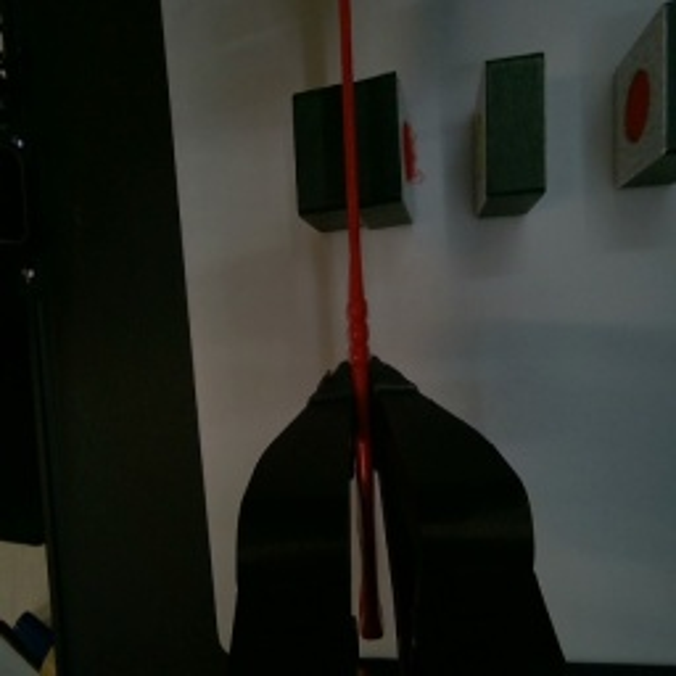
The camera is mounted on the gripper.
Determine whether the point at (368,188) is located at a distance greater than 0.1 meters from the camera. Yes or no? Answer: yes
